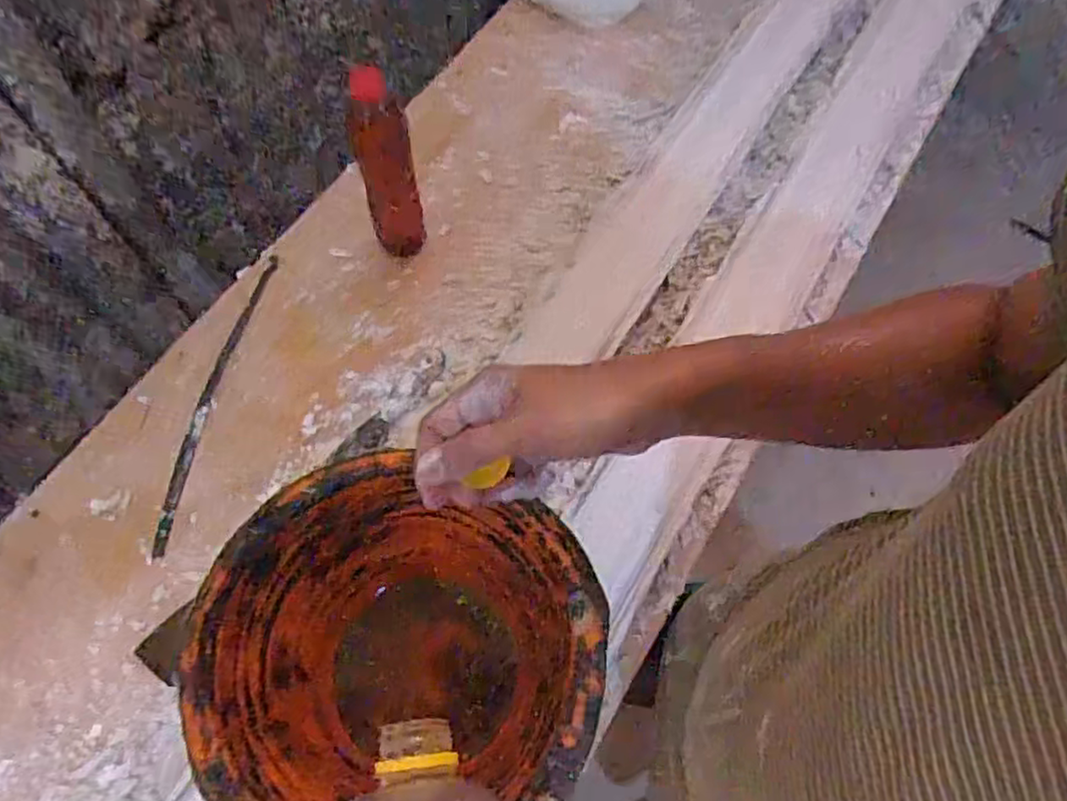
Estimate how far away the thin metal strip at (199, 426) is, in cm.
72.9
